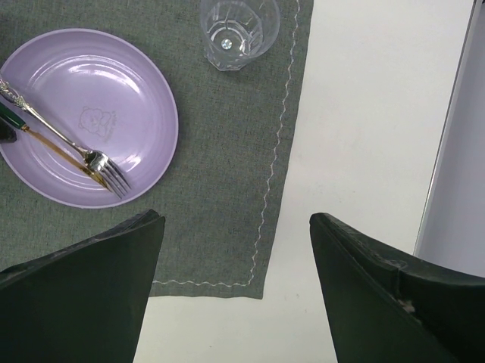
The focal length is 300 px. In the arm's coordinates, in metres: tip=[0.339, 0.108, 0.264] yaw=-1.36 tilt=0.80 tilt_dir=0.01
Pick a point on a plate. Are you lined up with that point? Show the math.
Plate: at (114, 83)
Spot straight below the gripper: (200, 176)
Offset right in the image ≈ -0.104 m
Offset up in the image ≈ 0.114 m
Image right, in the arm's axes = (cos(yaw), sin(yaw)) = (cos(-1.36), sin(-1.36)) = (0.209, -0.978)
Image up, in the arm's axes = (-sin(yaw), cos(yaw)) = (0.978, 0.209)
Move = offset right × image right + offset up × image up = -0.104 × (0.209, -0.978) + 0.114 × (0.978, 0.209) = (0.090, 0.126) m
Goal = tip + move = (0.339, 0.108) + (0.090, 0.126) = (0.429, 0.234) m
Length of the move = √(0.090² + 0.126²) = 0.155 m
Lined up (within 0.02 m)? 0.155 ≥ 0.02, so no
